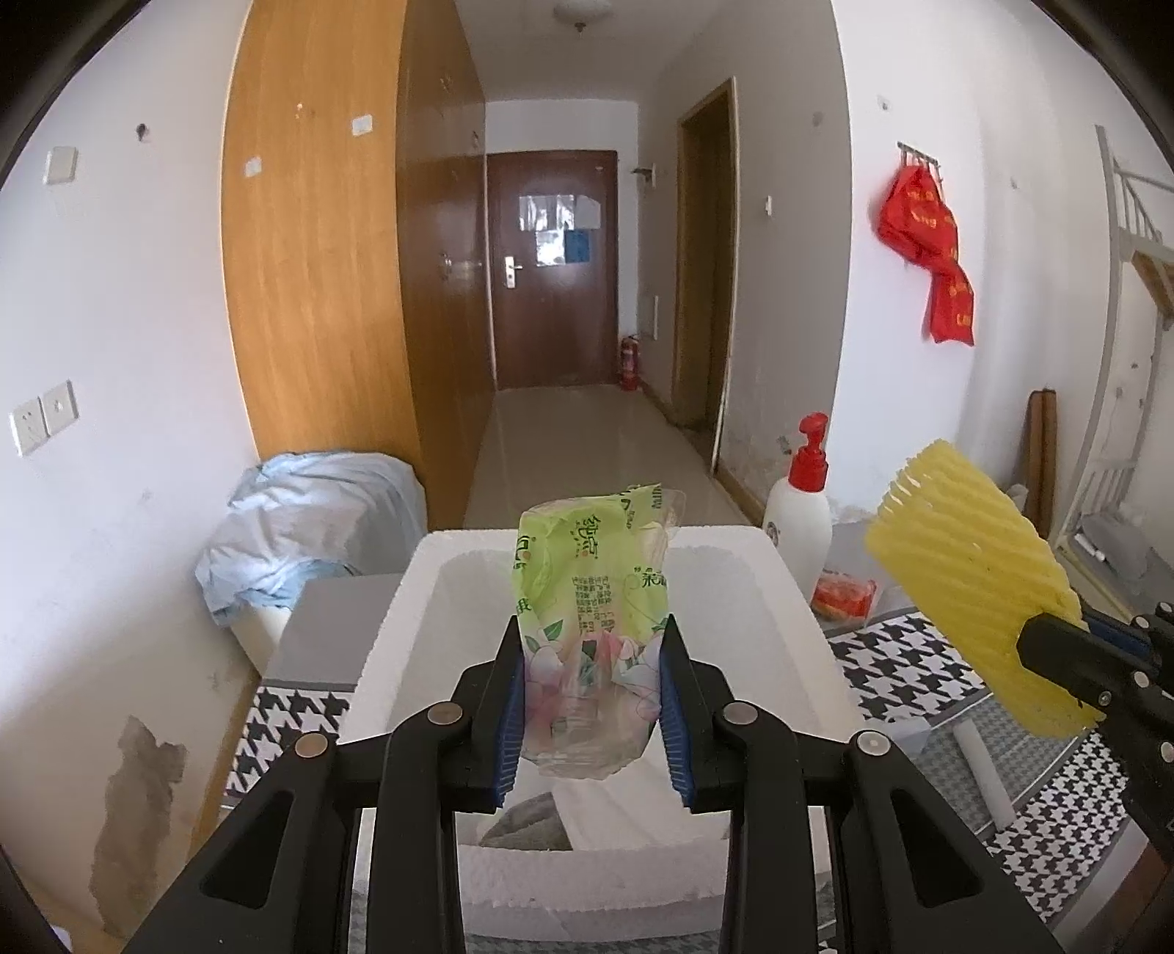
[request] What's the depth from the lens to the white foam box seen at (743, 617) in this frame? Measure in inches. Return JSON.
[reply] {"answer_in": 7.8}
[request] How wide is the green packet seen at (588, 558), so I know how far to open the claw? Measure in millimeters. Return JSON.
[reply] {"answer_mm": 35}
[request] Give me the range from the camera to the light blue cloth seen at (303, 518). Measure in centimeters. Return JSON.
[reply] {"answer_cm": 98.0}
